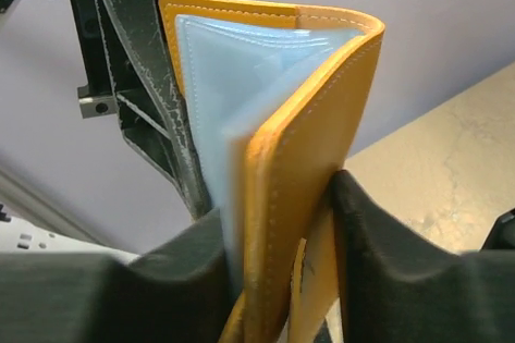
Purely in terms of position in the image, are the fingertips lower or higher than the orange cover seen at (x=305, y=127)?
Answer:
lower
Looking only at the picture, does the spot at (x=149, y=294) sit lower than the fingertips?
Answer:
yes
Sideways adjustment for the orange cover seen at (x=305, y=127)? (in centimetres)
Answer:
right by 0.2 centimetres
